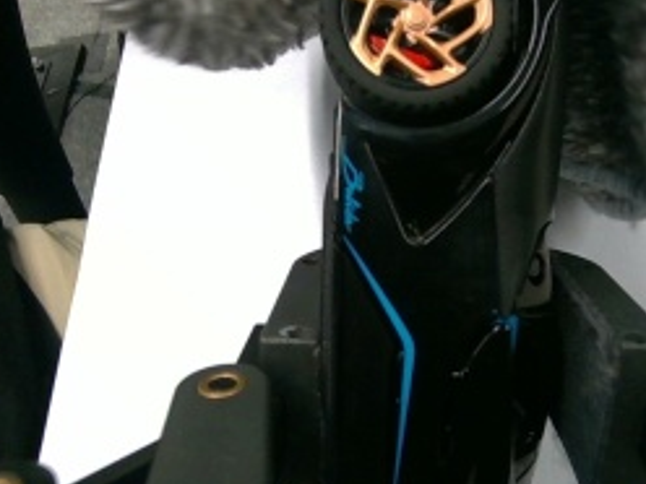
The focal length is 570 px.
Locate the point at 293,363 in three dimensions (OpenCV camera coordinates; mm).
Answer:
(-4, 16, 73)

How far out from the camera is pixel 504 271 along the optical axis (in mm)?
68

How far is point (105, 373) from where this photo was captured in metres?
0.174

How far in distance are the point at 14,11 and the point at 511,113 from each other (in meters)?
0.396

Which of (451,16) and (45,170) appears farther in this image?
(45,170)

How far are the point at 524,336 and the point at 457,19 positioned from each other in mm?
44

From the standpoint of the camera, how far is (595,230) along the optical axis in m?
0.175

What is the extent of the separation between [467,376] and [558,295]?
0.074 feet

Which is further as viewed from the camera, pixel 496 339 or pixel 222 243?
pixel 222 243

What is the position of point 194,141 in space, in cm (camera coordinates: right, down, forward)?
(-4.8, -3.8, 22.3)

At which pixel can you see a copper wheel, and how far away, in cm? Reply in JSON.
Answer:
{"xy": [415, 16], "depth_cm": 6.2}

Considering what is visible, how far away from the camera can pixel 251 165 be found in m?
0.212

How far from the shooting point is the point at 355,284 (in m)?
0.070

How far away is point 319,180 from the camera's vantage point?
20.3 cm

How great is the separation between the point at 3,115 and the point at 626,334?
441 millimetres

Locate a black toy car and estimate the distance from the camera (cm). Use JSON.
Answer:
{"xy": [433, 261], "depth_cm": 6.8}

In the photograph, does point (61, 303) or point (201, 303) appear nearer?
point (201, 303)

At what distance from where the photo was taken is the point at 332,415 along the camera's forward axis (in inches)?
2.87

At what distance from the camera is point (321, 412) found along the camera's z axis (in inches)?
2.91
